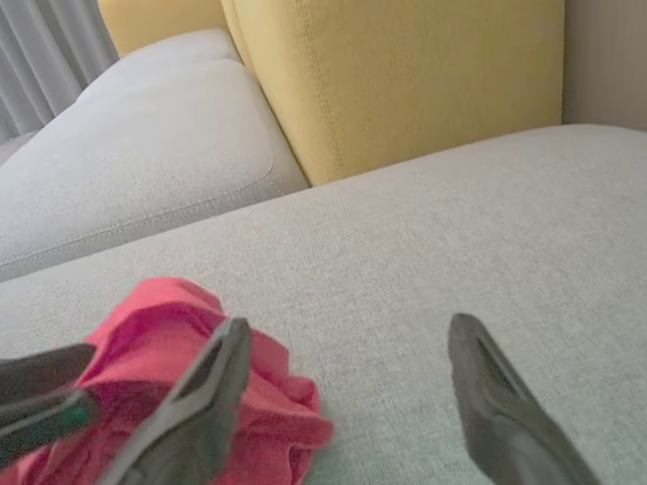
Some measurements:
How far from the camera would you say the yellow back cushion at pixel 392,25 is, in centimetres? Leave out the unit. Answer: 50.6
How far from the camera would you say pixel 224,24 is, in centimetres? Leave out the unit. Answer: 263.9
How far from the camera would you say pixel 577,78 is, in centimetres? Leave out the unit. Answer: 56.4
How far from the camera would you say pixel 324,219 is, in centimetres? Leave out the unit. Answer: 37.1
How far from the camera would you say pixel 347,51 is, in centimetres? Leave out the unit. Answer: 51.4
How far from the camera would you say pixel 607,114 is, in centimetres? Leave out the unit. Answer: 53.8
